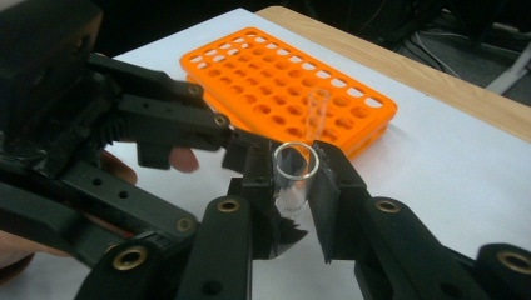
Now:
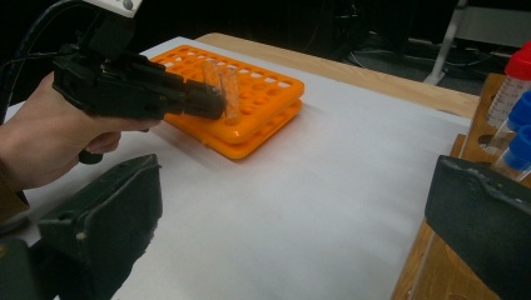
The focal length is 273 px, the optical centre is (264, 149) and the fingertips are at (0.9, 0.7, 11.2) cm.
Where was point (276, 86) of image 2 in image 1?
[363, 104]
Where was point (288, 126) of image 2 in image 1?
[366, 150]
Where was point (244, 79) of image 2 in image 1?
[323, 87]
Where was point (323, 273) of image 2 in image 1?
out of view
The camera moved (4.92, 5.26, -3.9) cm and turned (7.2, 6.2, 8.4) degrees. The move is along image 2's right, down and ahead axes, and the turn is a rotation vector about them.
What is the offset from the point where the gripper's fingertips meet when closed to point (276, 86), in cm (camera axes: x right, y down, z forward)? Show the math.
Same point in image 1: (363, 104)
Lens distortion: small
Without the rotation = (363, 104) rotated by (-7.2, -6.2, -8.4) degrees = (325, 128)
Disparity in x = 325 − 276 = 49 px
Pixels from centre = 325 − 264 = 61 px
Depth = (focal length × move right − pixels from centre × move ahead) / disparity = (273 × 4.92 − 61 × (-3.9)) / 49 = (1343.16 − (-237.9)) / 49 = 1581.06 / 49 = 32.3 cm
Right of the camera = (x − centre x) × depth / focal length = (276 − 264) × 32.3 / 273 = 1.4 cm
Down from the camera = (y − centre y) × depth / focal length = (86 − 149) × 32.3 / 273 = -7.5 cm
From the fingertips = (right, down, depth) − fingertips = (1.4, -7.5, 32.3) − (0.9, 0.7, 11.2) = (0.5, -8.2, 21.1) cm
Between the fingers? no
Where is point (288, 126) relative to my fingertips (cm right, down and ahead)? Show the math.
Same point in image 1: (366, 150)
Lens distortion: small
Without the rotation = (366, 150) rotated by (-7.2, -6.2, -8.4) degrees = (336, 171)
Disparity in x = 336 − 288 = 48 px
Pixels from centre = 336 − 264 = 72 px
Depth = (focal length × move right − pixels from centre × move ahead) / disparity = (273 × 4.92 − 72 × (-3.9)) / 48 = (1343.16 − (-280.8)) / 48 = 1623.96 / 48 = 33.8 cm
Right of the camera = (x − centre x) × depth / focal length = (288 − 264) × 33.8 / 273 = 3.0 cm
Down from the camera = (y − centre y) × depth / focal length = (126 − 149) × 33.8 / 273 = -2.8 cm
From the fingertips = (right, down, depth) − fingertips = (3.0, -2.8, 33.8) − (0.9, 0.7, 11.2) = (2.1, -3.5, 22.6) cm
Between the fingers? no
